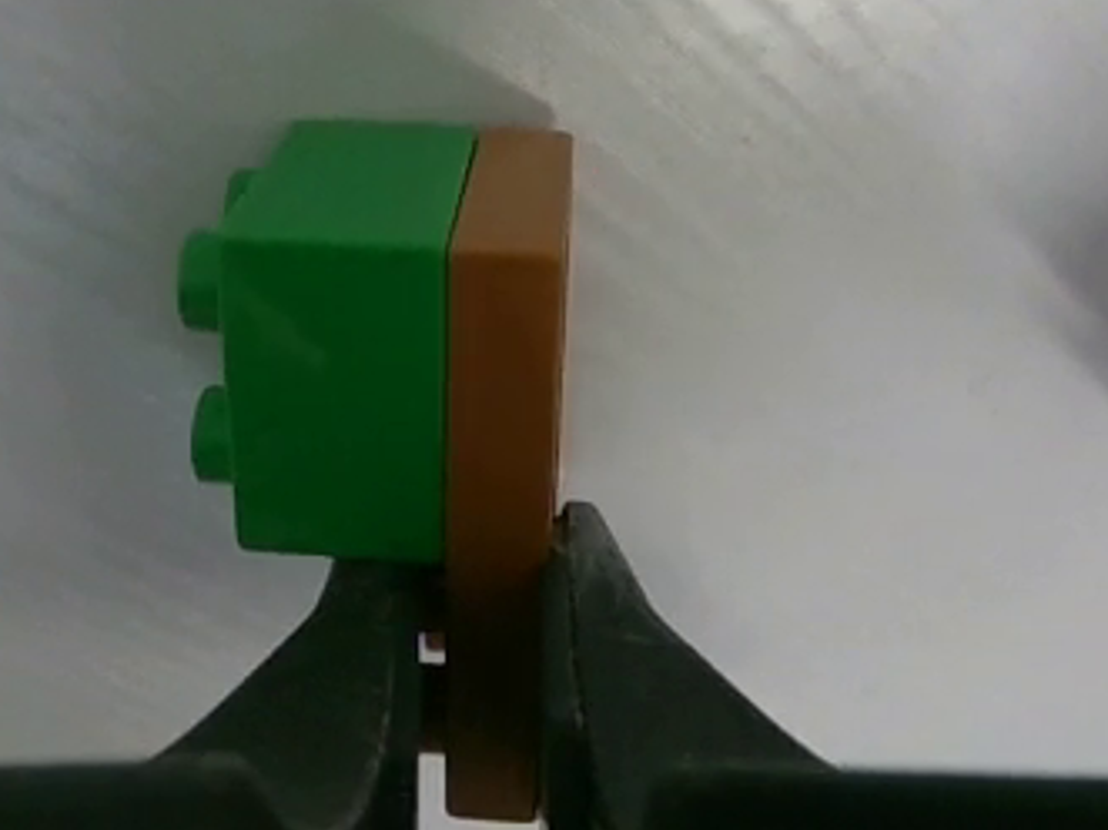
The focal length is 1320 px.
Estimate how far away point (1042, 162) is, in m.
0.142
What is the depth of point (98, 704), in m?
0.167
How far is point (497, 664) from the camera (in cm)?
12.4
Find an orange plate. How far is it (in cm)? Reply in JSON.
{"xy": [520, 195], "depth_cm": 11.7}
